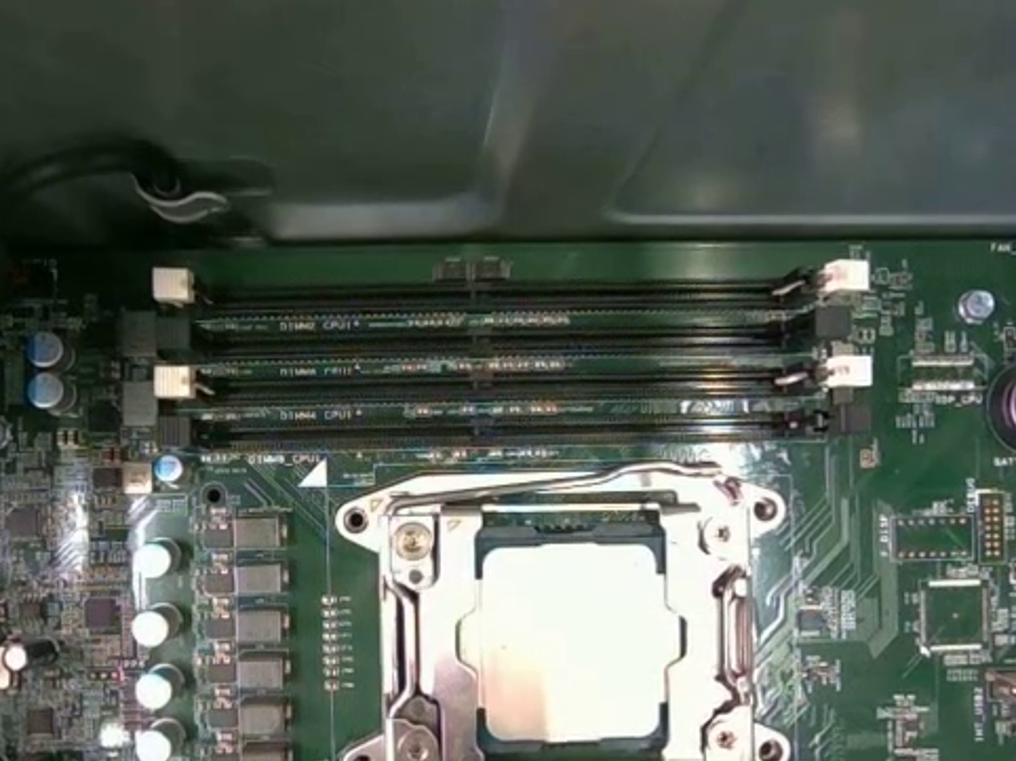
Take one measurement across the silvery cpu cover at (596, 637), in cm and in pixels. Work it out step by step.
True span: about 8.4 cm
Opposite edges: (381, 640), (754, 636)
Span in the image = sqrt((754 - 381)^2 + (640 - 636)^2) = 373 px
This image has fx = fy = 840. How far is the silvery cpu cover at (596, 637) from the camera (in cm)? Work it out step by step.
Depth = focal length * true span / span in the image = 840 * 8.4 / 373 = 18.9 cm
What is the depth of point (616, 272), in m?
0.191
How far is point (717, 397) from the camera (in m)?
0.190
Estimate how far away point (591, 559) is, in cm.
18.4
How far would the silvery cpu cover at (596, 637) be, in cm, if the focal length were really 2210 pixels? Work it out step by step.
Depth = focal length * true span / span in the image = 2210 * 8.4 / 373 = 49.8 cm
